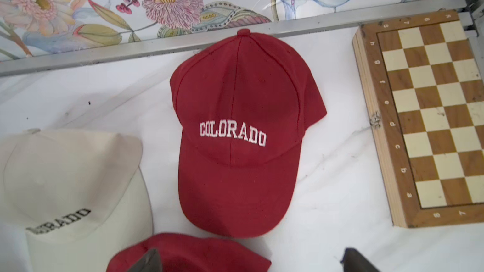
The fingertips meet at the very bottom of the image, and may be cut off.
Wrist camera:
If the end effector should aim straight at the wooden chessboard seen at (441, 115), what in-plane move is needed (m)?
Right 0.218 meters; up 0.005 meters
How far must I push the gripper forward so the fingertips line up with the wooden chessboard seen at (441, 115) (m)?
~0.170 meters
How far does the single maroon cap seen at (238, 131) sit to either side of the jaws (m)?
Left 0.016 meters
